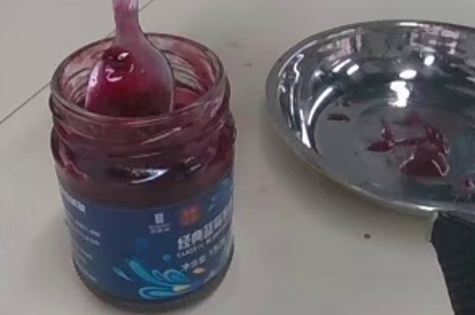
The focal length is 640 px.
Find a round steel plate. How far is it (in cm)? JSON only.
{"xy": [424, 116], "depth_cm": 29.1}
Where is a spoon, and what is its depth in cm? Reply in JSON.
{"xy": [131, 84], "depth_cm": 19.0}
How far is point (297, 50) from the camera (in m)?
0.299
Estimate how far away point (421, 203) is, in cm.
22.5
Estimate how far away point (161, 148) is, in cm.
18.0
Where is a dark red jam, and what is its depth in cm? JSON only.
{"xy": [145, 180], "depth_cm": 18.4}
